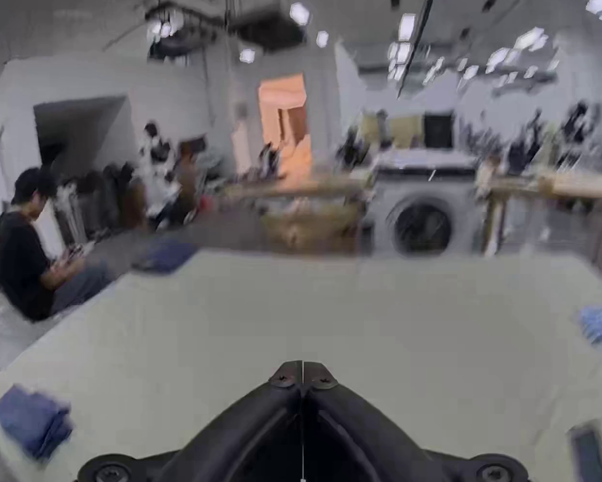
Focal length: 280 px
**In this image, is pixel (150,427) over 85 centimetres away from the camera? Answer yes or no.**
no

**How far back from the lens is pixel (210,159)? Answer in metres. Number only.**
5.910

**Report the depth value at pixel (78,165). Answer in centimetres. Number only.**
502.6

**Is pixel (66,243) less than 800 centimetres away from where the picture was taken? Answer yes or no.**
yes

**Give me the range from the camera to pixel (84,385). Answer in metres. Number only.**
0.516

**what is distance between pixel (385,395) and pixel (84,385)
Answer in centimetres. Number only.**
75.4

